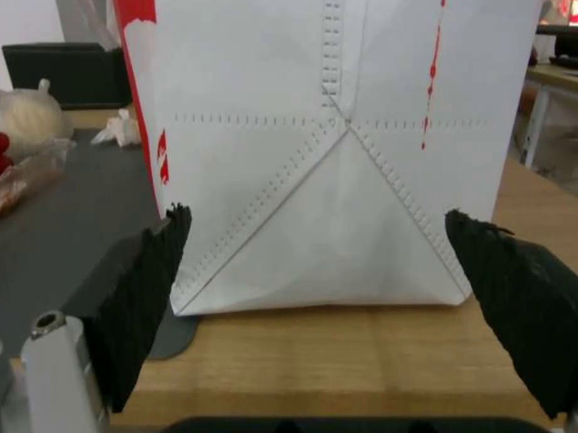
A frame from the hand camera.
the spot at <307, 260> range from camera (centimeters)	18.3
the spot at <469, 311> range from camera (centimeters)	21.3
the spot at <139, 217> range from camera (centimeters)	33.3
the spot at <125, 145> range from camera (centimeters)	46.9
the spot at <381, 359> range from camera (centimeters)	18.4
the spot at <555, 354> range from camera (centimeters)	7.8
